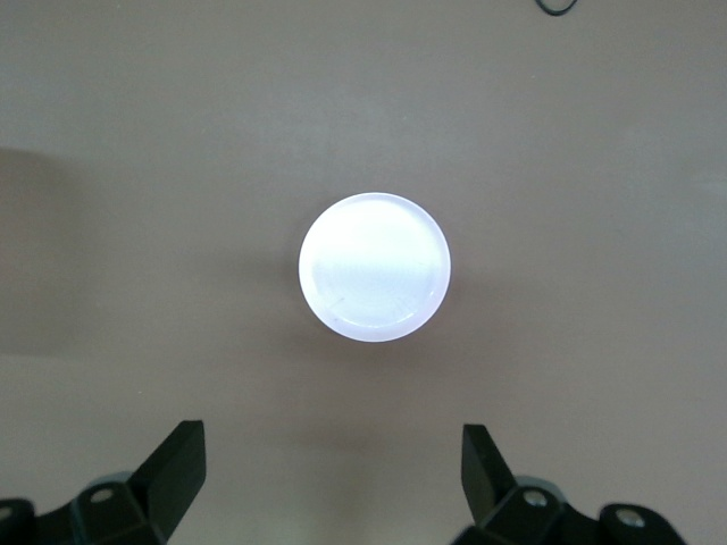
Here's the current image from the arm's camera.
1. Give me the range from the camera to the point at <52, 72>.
~51 cm
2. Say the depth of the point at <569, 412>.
~59 cm
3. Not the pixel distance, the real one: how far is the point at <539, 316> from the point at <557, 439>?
~18 cm
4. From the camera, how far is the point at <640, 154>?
~54 cm
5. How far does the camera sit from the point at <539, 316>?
~57 cm
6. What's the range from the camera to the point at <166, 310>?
~56 cm
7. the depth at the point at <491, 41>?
~51 cm
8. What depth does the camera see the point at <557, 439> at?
~60 cm
